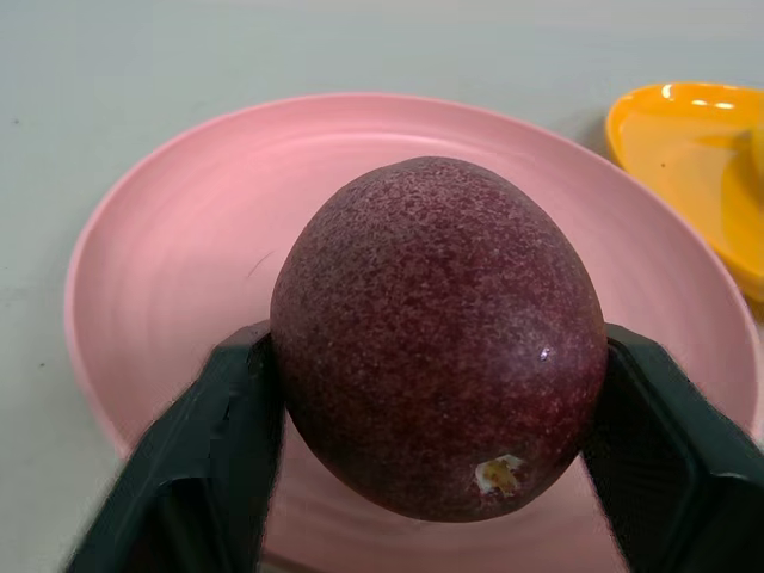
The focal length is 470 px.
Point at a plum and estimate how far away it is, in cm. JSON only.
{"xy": [438, 325], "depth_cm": 6.8}
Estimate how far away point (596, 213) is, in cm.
18.9
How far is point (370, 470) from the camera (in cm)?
7.2
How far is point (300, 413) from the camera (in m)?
0.08
